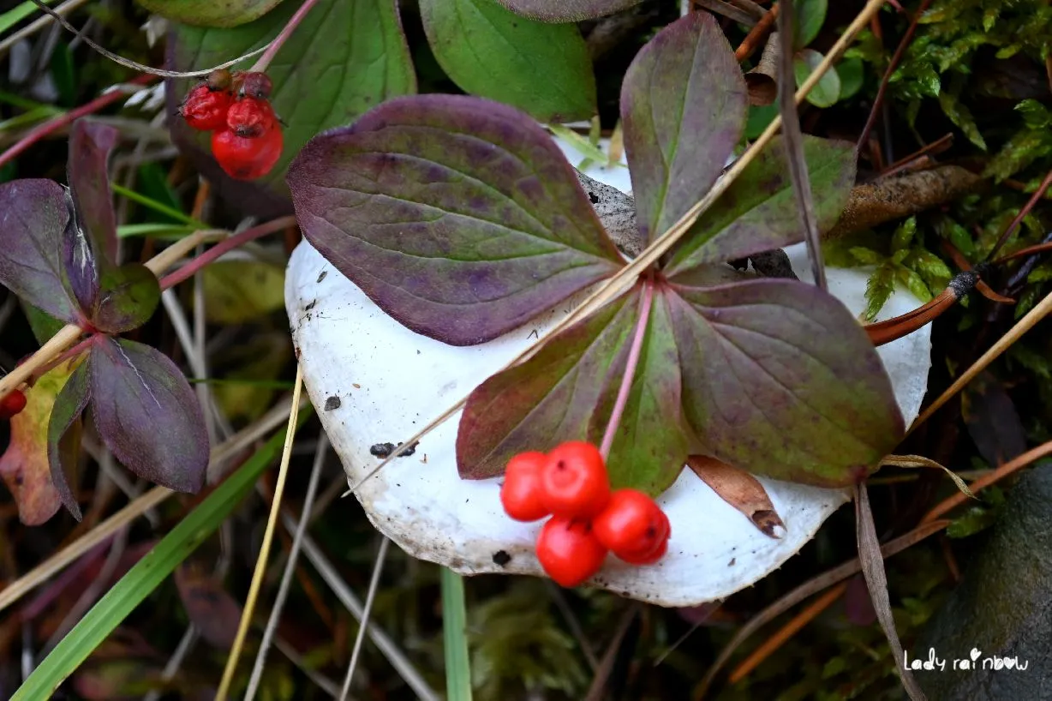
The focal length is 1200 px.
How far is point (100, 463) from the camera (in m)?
0.23
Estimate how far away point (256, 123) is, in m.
0.17
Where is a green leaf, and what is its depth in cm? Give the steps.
Position in the image: (449, 215)
Endpoints: (295, 164), (617, 268)
Apparent size = √((617 - 295)² + (268 - 164)²) = 338 px
Actual size ≈ 4.3 cm
Distance = focal length · actual size / apparent size = 1200 · 4.3 / 338 = 15.3 cm
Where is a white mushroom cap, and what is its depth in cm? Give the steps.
Position in the image: (475, 512)
Endpoints: (312, 397), (843, 502)
Apparent size = √((843 - 312)² + (502 - 397)²) = 541 px
Actual size ≈ 7.3 cm
Distance = focal length · actual size / apparent size = 1200 · 7.3 / 541 = 16.2 cm
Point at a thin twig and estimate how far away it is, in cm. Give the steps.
Position in the image: (266, 543)
Endpoints: (225, 698), (301, 367)
Apparent size = √((301 - 225)² + (698 - 367)²) = 340 px
Actual size ≈ 5.2 cm
Distance = focal length · actual size / apparent size = 1200 · 5.2 / 340 = 18.4 cm
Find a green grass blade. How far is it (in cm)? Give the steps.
Position in the image: (148, 575)
Endpoints: (22, 699), (308, 409)
Apparent size = √((308 - 22)² + (699 - 409)²) = 407 px
Actual size ≈ 6.4 cm
Distance = focal length · actual size / apparent size = 1200 · 6.4 / 407 = 18.9 cm
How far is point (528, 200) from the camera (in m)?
0.15
